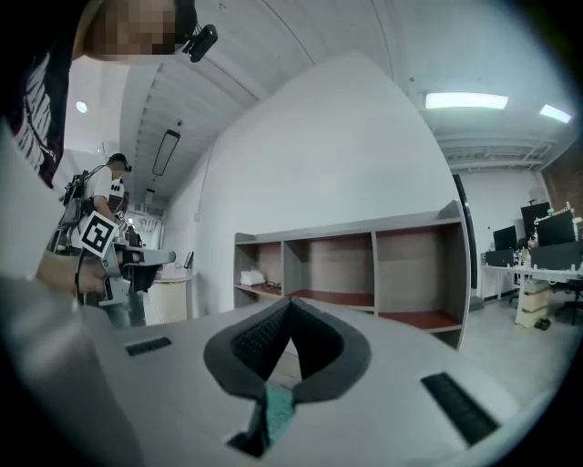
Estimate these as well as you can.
Compare the depth of the spot at 199,294 and the spot at 338,107. Which is farther? Return JSON.
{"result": "spot at 199,294"}
Please report the distance between the lens and the spot at 194,188. I need it in cm. Return JSON.
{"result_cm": 167.8}
Along the camera's depth axis, how much farther is the spot at 194,249 than the spot at 320,235, in cm? Return JSON.
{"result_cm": 90.0}
Determine whether the spot at 375,119 is positioned at a distance of less than 110 centimeters from the camera. Return JSON.
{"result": true}
